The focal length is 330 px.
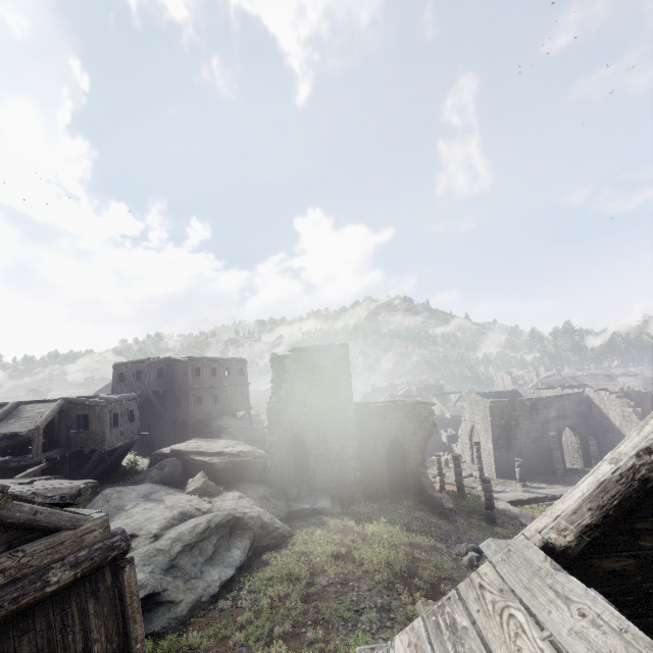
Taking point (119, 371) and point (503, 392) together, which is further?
point (503, 392)

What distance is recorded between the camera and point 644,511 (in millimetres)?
3500

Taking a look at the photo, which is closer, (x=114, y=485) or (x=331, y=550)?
(x=331, y=550)

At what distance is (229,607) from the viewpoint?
10.5 meters

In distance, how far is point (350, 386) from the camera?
22.7m

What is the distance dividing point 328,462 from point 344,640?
508 inches

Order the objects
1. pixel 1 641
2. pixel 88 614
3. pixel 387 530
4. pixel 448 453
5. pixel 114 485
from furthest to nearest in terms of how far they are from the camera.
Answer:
pixel 448 453
pixel 114 485
pixel 387 530
pixel 88 614
pixel 1 641

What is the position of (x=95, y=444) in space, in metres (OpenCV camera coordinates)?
(-14.12, 7.20, 19.95)

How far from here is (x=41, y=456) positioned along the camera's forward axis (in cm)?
1761

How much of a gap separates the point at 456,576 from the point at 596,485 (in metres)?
12.6

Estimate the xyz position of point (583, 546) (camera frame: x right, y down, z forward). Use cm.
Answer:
(259, 222, 329)

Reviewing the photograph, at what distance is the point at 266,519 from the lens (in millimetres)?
15891

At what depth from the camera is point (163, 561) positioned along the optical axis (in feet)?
36.8

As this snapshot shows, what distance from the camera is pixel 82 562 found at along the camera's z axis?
5.45 metres

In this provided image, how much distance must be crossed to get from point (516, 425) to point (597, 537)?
3208 centimetres

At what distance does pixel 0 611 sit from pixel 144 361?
28.1 m

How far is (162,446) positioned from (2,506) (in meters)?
28.7

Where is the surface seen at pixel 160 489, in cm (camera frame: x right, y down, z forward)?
(-881, 864, 1734)

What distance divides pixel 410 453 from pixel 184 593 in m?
16.4

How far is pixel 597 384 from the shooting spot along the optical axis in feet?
134

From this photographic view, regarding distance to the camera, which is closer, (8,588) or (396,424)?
(8,588)

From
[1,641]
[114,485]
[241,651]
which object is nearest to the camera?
[1,641]

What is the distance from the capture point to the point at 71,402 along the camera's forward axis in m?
20.1
